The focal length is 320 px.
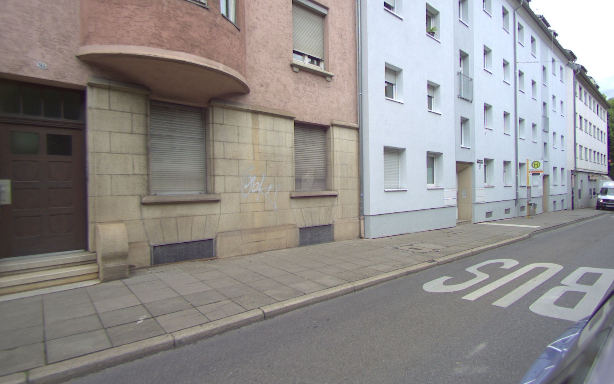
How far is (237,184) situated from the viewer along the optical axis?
7.32 metres

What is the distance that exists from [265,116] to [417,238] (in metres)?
5.92

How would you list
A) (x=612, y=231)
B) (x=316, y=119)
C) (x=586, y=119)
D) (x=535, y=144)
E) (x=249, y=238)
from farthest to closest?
(x=586, y=119) → (x=535, y=144) → (x=612, y=231) → (x=316, y=119) → (x=249, y=238)

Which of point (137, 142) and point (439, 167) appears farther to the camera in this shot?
point (439, 167)

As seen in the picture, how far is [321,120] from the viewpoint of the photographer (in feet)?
29.9

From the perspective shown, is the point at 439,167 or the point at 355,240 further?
the point at 439,167

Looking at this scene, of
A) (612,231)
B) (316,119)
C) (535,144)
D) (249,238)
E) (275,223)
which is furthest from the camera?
(535,144)

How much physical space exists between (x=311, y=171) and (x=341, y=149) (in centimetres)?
122

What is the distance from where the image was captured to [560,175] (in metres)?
25.9

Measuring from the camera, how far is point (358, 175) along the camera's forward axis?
33.3ft

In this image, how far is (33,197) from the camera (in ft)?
17.4

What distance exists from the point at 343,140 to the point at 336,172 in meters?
0.96

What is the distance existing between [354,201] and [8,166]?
8069 mm

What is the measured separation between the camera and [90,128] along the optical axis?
553cm

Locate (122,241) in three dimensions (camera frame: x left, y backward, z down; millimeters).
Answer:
(3041, -5352, 862)

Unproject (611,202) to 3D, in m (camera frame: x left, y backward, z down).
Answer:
(-28.20, -28.97, 1.24)

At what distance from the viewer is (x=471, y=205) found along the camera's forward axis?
597 inches

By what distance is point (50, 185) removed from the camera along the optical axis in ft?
17.8

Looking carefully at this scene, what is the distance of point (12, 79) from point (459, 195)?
16027 mm

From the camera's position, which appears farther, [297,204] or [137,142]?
[297,204]

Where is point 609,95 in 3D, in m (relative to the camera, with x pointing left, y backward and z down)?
(-43.76, -45.38, -12.73)

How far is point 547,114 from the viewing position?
75.8 ft

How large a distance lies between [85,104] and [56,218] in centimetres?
198
